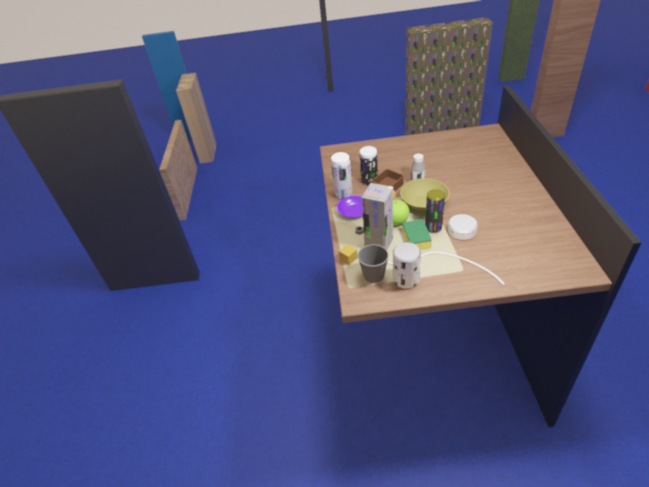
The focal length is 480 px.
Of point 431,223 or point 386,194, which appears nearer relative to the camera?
point 386,194

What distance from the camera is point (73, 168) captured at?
2012 millimetres

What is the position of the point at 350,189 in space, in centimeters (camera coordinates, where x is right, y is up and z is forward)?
(8.6, 18.2, 160.6)

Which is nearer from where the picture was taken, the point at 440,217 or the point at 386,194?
the point at 386,194

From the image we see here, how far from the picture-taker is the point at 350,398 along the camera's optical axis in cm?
193.4

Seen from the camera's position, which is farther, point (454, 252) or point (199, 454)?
point (199, 454)

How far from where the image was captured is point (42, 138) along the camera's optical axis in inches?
75.20

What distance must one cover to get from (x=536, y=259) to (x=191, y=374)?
59.28 inches

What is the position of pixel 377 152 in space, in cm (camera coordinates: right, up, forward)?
(20.4, 35.0, 182.1)

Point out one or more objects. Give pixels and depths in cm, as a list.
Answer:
- bowl (350, 206): 158.6 cm
- can (435, 210): 139.1 cm
- tray (389, 179): 167.7 cm

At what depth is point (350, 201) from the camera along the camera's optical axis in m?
1.594

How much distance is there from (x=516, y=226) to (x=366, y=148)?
0.544 m

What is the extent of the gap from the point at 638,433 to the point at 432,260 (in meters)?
1.100

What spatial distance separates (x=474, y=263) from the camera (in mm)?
1340

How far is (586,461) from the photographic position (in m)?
1.669

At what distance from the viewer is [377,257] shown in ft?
4.420

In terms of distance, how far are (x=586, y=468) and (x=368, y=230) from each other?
116.4 cm

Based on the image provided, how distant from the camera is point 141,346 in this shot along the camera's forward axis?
2240 mm
